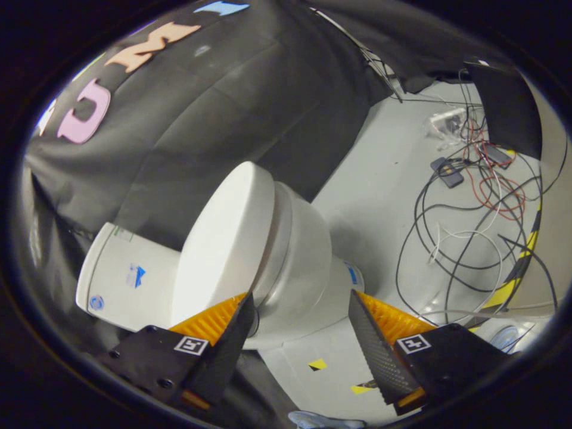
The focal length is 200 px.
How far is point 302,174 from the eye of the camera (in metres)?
0.731

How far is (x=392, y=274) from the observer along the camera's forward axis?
0.351 metres

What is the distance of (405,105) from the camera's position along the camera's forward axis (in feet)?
2.071

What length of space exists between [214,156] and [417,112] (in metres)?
0.790

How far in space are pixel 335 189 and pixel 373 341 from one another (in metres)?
0.659

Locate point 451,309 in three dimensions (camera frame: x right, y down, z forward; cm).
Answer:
(27.6, 18.5, 20.1)

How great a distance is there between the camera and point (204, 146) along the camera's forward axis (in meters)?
0.562

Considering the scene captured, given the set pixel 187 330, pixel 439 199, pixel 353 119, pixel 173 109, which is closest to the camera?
pixel 187 330

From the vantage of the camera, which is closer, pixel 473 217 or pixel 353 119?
pixel 473 217

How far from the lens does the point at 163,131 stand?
1.588 ft

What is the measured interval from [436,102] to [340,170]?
1.879 feet

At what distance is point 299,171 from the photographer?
720 mm

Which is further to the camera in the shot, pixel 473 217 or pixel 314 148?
pixel 314 148

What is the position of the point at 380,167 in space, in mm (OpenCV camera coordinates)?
(304, -182, 568)

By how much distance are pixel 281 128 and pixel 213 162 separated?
0.266 m

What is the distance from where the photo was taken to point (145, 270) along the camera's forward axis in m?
0.364

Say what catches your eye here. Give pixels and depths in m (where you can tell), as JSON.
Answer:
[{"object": "black cloth wall", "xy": [205, 119], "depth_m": 0.518}, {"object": "bowl", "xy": [301, 262]}]

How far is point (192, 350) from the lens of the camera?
0.188ft
